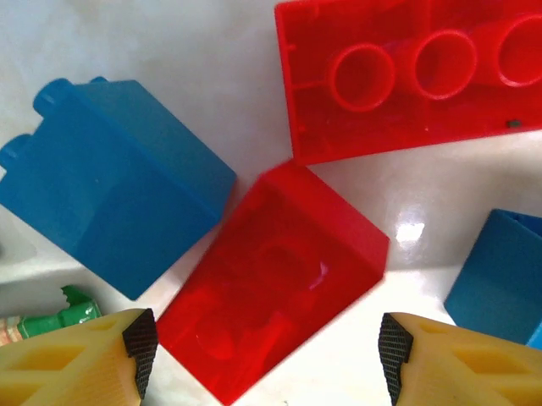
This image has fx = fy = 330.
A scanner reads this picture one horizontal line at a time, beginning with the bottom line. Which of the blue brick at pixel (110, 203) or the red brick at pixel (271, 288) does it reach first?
the red brick

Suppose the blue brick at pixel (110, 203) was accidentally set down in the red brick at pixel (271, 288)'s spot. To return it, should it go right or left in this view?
left

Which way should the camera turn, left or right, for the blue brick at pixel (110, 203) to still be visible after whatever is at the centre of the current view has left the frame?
left

